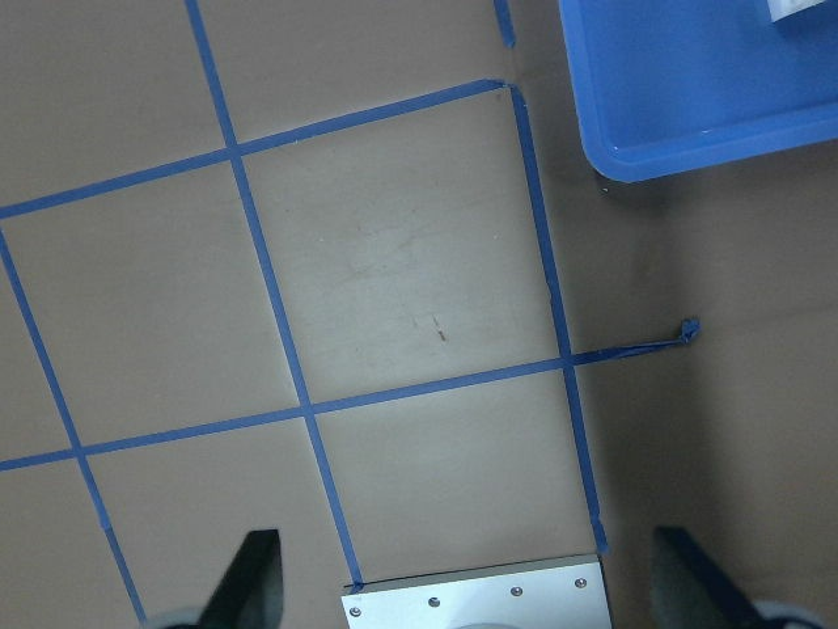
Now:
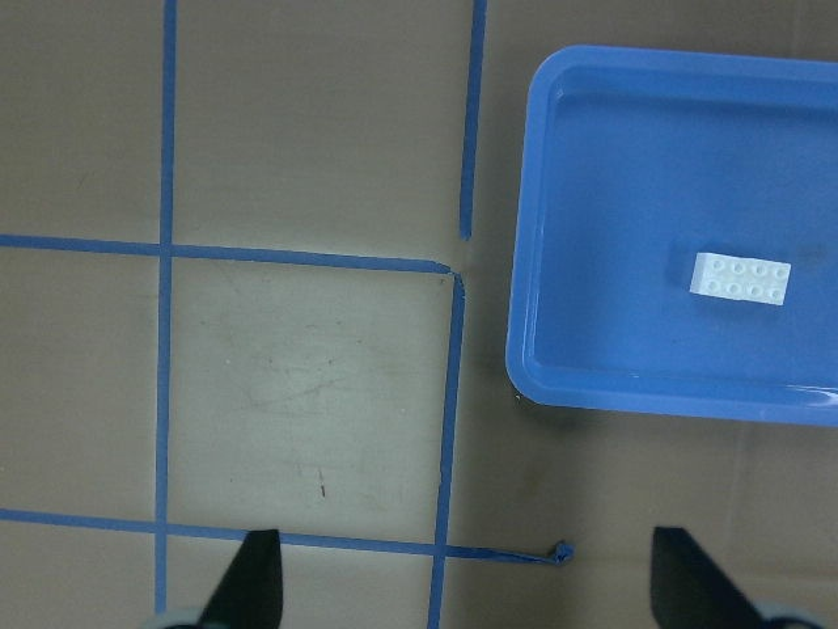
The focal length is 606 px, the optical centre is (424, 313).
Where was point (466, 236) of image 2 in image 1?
[511, 42]
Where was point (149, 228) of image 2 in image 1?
[213, 136]
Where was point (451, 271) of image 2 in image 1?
[505, 84]
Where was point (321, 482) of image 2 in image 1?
[438, 328]
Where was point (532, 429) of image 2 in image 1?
[627, 217]
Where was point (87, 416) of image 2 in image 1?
[213, 327]
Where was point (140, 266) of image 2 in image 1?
[216, 174]
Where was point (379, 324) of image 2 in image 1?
[449, 159]
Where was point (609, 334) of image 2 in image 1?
[683, 96]
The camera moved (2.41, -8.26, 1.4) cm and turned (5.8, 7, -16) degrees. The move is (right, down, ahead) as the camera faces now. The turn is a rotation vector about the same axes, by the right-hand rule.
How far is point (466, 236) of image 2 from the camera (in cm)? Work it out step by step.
Match in image 1: (511, 42)
Lens distortion: small
Corrected for the turn = (511, 42) rotated by (-5.8, -7, 16) degrees = (495, 138)
Shift in y = 138 − 236 = -98 px
Pixels from centre = 138 − 313 = -175 px
Depth = (focal length × move down − pixels from centre × move ahead) / shift = (606 × (-8.26) − (-175) × 1.4) / (-98) = (-5005.56 − (-245)) / (-98) = -4760.56 / (-98) = 48.6 cm
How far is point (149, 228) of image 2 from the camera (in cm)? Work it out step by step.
Match in image 1: (213, 136)
Lens distortion: small
Corrected for the turn = (213, 136) rotated by (-5.8, -7, 16) degrees = (185, 132)
Shift in y = 132 − 228 = -96 px
Pixels from centre = 132 − 313 = -181 px
Depth = (focal length × move down − pixels from centre × move ahead) / shift = (606 × (-8.26) − (-181) × 1.4) / (-96) = (-5005.56 − (-253.4)) / (-96) = -4752.16 / (-96) = 49.5 cm
